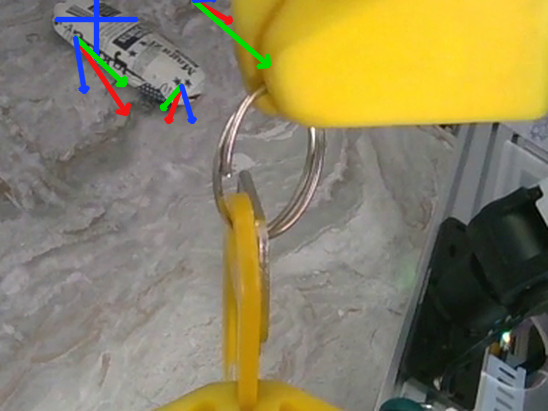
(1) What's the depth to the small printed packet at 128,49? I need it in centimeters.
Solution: 52.7cm
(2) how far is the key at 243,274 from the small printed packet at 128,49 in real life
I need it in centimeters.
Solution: 49.2cm
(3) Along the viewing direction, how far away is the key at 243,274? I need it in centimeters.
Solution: 7.9cm
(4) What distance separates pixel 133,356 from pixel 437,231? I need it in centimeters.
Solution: 34.4cm
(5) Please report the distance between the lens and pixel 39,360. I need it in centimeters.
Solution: 38.3cm
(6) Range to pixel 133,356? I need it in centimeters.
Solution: 41.0cm
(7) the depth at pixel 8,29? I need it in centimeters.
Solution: 53.5cm
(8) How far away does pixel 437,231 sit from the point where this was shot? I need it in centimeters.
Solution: 60.5cm
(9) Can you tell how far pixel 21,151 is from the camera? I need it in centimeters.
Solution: 46.8cm
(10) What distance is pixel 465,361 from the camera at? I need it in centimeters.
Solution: 51.2cm
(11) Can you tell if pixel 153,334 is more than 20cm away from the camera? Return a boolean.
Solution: true
